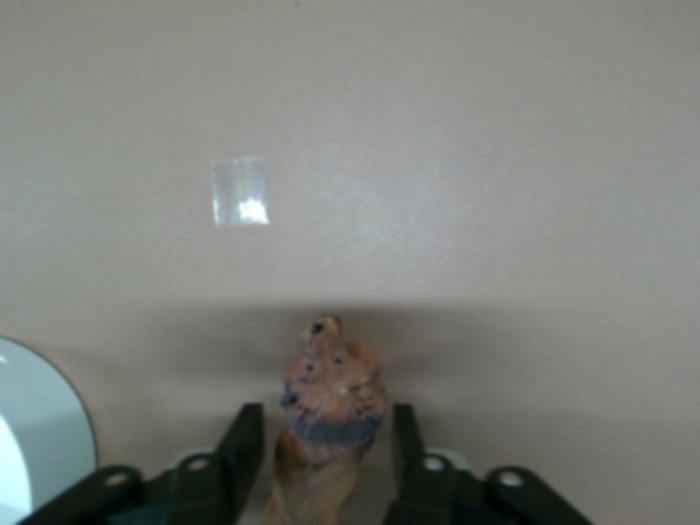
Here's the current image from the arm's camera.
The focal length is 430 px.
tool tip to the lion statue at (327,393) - 5.9cm
